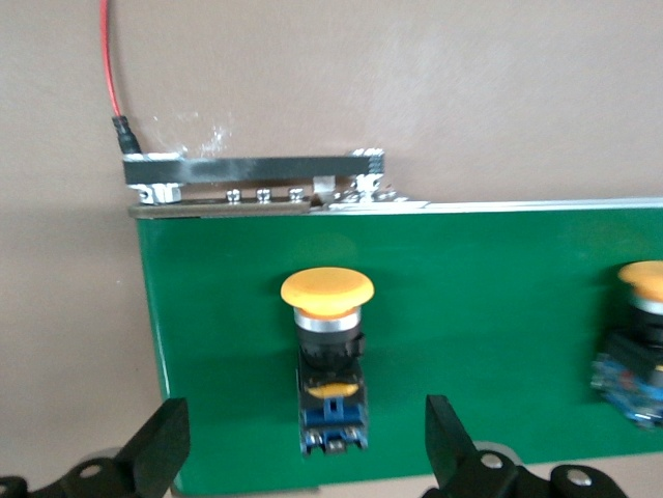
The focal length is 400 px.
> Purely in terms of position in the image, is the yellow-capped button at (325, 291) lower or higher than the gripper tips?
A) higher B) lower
A)
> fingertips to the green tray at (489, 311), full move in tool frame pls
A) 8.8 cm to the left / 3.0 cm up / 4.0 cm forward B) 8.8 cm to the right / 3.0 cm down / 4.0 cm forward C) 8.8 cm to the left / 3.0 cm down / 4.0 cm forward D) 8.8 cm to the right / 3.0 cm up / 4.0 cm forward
D)
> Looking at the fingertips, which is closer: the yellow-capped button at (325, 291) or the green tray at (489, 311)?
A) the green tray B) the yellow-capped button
B)
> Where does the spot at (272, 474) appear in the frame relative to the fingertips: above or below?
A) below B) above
A)
